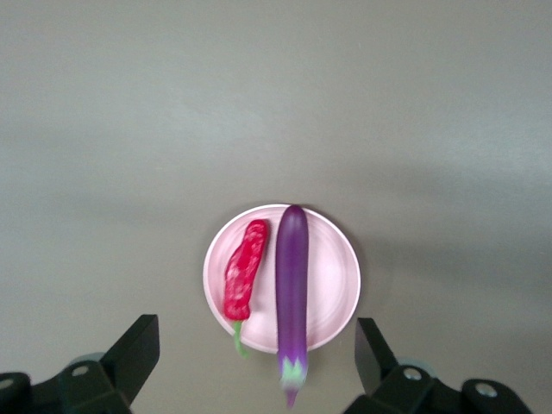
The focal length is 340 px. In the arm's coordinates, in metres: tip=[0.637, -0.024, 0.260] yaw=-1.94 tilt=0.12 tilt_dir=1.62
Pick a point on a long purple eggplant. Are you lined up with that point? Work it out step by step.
Long purple eggplant: pixel (291, 241)
Going straight down, the gripper lands at: (291, 238)
Offset right in the image ~ 0.001 m
Offset up in the image ~ -0.004 m
Image right, in the arm's axes = (cos(yaw), sin(yaw)) = (cos(-1.94), sin(-1.94)) = (-0.361, -0.933)
Image up, in the arm's axes = (-sin(yaw), cos(yaw)) = (0.933, -0.361)
Move = offset right * image right + offset up * image up = 0.001 * (-0.361, -0.933) + (-0.004) * (0.933, -0.361) = (-0.004, 0.001) m
Goal = tip + move = (0.637, -0.024) + (-0.004, 0.001) = (0.633, -0.023) m
Length of the move = sqrt((-0.004)**2 + 0.001**2) = 0.004 m
Lined up (within 0.02 m)? 0.004 < 0.02, so yes
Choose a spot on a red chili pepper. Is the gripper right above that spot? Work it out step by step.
Red chili pepper: pixel (244, 262)
Going straight down, the gripper lands at: (291, 238)
Offset right in the image ~ -0.061 m
Offset up in the image ~ -0.036 m
Image right, in the arm's axes = (cos(yaw), sin(yaw)) = (cos(-1.94), sin(-1.94)) = (-0.361, -0.933)
Image up, in the arm's axes = (-sin(yaw), cos(yaw)) = (0.933, -0.361)
Move = offset right * image right + offset up * image up = -0.061 * (-0.361, -0.933) + (-0.036) * (0.933, -0.361) = (-0.012, 0.070) m
Goal = tip + move = (0.637, -0.024) + (-0.012, 0.070) = (0.625, 0.046) m
Length of the move = sqrt((-0.012)**2 + 0.070**2) = 0.071 m
Lined up (within 0.02 m)? 0.071 >= 0.02, so no
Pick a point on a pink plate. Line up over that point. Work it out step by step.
Pink plate: pixel (334, 272)
Going straight down, the gripper lands at: (291, 238)
Offset right in the image ~ 0.050 m
Offset up in the image ~ -0.052 m
Image right, in the arm's axes = (cos(yaw), sin(yaw)) = (cos(-1.94), sin(-1.94)) = (-0.361, -0.933)
Image up, in the arm's axes = (-sin(yaw), cos(yaw)) = (0.933, -0.361)
Move = offset right * image right + offset up * image up = 0.050 * (-0.361, -0.933) + (-0.052) * (0.933, -0.361) = (-0.067, -0.028) m
Goal = tip + move = (0.637, -0.024) + (-0.067, -0.028) = (0.570, -0.052) m
Length of the move = sqrt((-0.067)**2 + (-0.028)**2) = 0.073 m
Lined up to begin with (within 0.02 m)? 0.073 >= 0.02, so no
